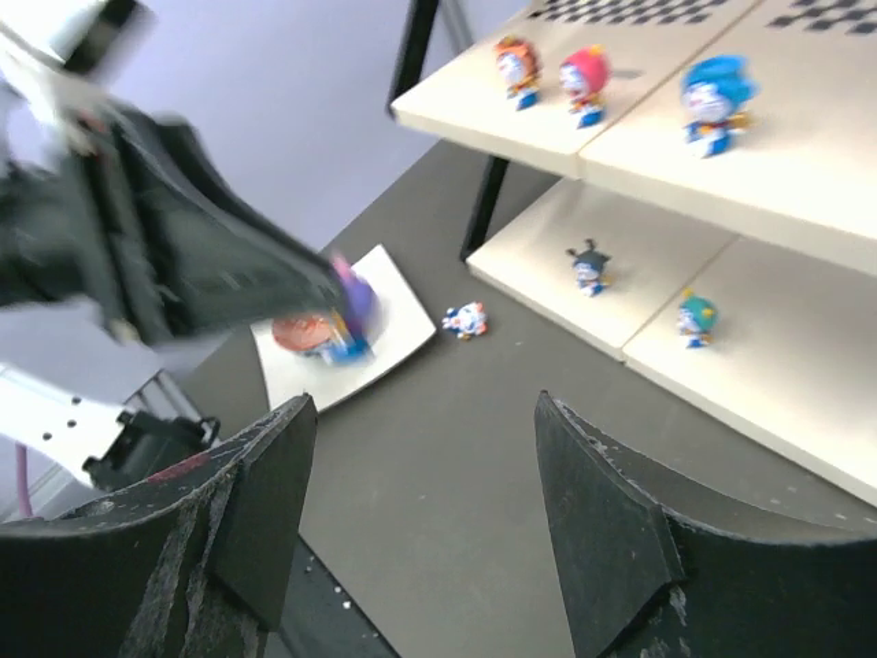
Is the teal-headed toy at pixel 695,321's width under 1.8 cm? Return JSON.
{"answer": false}
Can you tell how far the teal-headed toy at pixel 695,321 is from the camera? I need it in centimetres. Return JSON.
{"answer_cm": 42.7}
